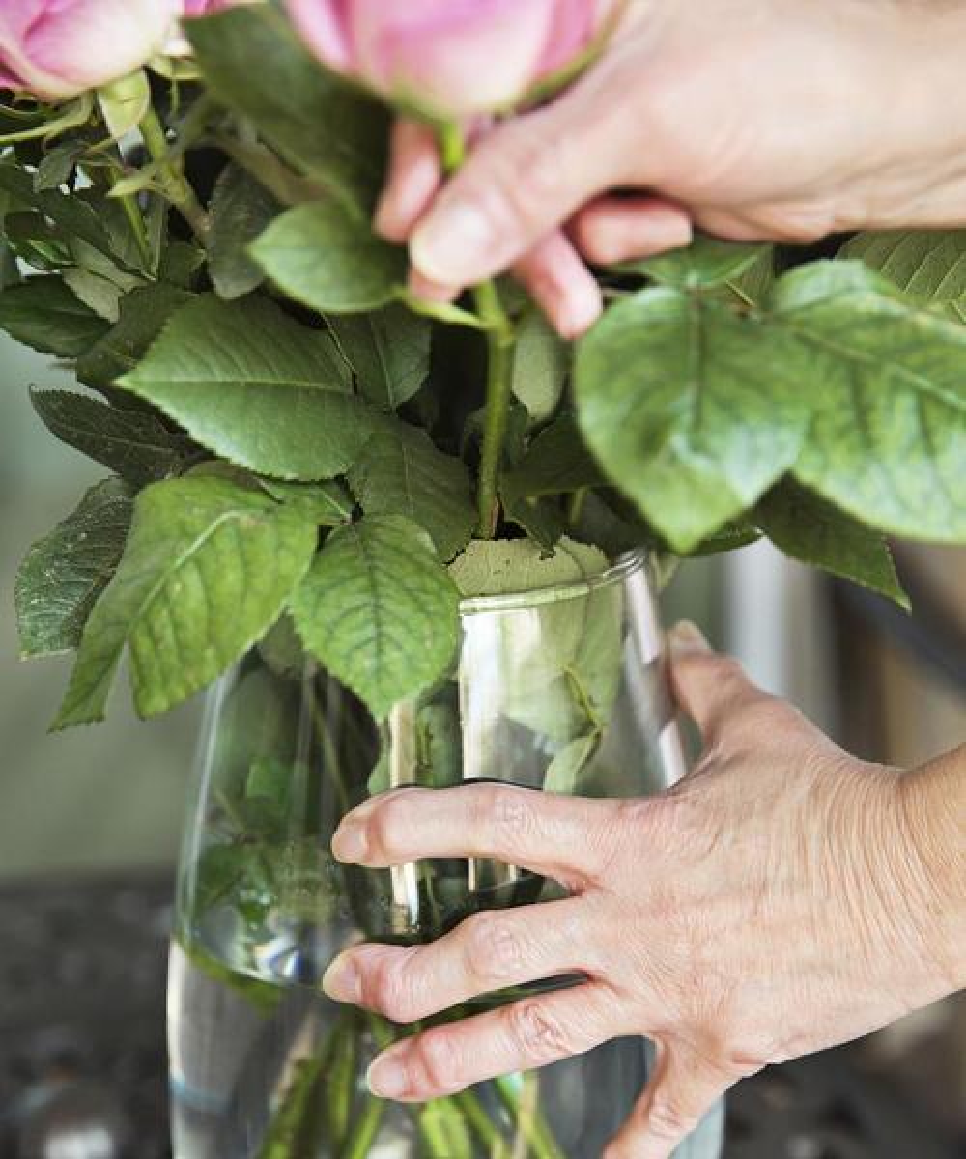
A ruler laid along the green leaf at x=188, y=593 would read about 82 millimetres.
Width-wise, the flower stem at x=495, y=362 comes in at 6 millimetres.
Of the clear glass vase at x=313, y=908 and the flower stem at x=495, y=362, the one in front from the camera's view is the flower stem.
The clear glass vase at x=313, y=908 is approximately 198 millimetres in width.
